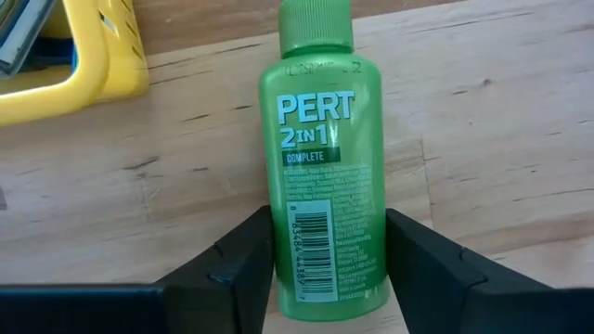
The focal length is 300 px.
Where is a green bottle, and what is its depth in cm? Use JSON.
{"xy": [320, 87], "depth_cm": 8.1}
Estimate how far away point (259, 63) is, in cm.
10.7
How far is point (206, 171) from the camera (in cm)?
11.2
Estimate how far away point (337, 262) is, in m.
0.086
